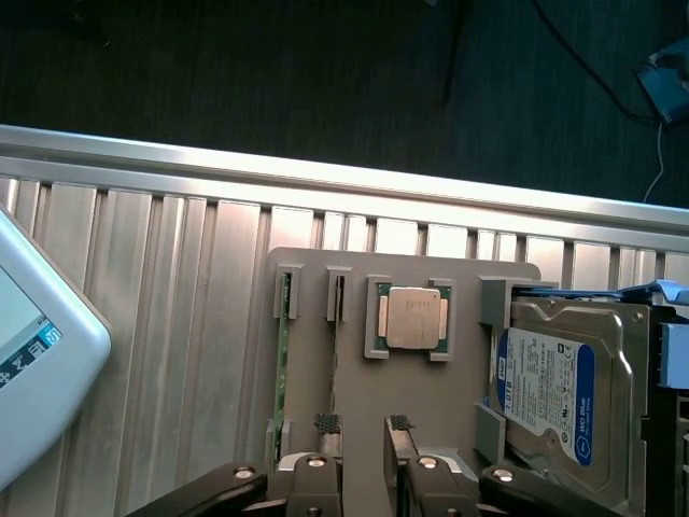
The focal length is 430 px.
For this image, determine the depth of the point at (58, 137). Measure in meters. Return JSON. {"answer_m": 0.306}
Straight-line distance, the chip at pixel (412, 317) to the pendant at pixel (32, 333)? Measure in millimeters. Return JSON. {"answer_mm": 248}
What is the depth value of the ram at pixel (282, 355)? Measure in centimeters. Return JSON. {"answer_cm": 29.0}
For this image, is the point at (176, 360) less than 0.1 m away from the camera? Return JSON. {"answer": false}
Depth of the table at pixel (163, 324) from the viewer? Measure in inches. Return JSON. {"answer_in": 12.2}
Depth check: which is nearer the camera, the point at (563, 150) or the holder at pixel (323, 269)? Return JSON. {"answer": "holder at pixel (323, 269)"}
